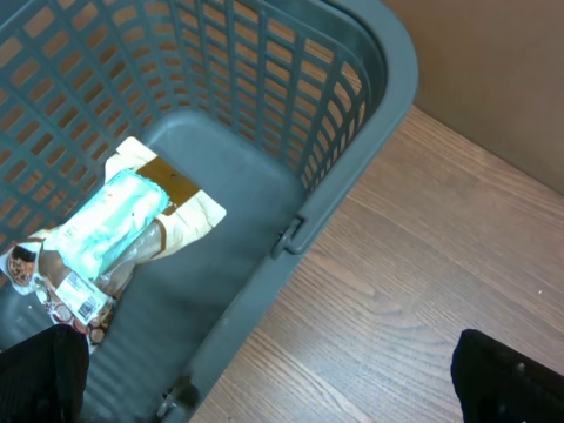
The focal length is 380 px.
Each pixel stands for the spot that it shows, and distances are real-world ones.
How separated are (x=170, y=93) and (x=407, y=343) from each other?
1.363ft

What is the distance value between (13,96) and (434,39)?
46.1 cm

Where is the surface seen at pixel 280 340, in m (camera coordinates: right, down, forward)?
(-0.002, 0.153, 0.454)

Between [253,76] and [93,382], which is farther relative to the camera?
[93,382]

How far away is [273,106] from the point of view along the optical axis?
1.282 ft

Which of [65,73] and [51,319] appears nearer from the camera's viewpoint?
[65,73]

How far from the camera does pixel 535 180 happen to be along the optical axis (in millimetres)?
529

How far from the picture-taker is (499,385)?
8.0cm

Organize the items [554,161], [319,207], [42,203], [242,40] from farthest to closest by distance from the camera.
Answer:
1. [554,161]
2. [42,203]
3. [242,40]
4. [319,207]

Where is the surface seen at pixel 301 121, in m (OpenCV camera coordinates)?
(0.019, -0.089, 0.379)

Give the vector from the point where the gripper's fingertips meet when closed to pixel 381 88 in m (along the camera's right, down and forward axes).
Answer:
(0.068, -0.112, 0.149)

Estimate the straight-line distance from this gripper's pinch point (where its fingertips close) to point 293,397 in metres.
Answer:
0.384

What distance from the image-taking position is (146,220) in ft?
1.318

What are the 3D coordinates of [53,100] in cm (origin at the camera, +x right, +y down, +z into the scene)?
(-21.4, -10.4, 34.6)

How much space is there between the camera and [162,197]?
0.412 meters

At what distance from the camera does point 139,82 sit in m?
0.424

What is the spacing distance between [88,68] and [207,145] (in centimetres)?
17.1

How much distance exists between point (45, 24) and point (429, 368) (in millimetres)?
516

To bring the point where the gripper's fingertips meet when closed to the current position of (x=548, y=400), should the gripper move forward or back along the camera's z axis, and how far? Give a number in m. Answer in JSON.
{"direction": "back", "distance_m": 0.028}

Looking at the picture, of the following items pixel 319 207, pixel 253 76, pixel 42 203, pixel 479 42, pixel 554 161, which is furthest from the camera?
pixel 554 161

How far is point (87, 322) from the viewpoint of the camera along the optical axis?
1.269 feet

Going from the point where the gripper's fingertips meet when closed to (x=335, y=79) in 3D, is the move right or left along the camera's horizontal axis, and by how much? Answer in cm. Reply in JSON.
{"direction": "right", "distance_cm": 4.7}

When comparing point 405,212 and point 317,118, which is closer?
point 317,118

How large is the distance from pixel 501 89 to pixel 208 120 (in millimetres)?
363

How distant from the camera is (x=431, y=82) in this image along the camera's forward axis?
0.530 meters

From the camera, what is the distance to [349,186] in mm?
211

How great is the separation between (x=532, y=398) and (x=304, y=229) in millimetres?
137
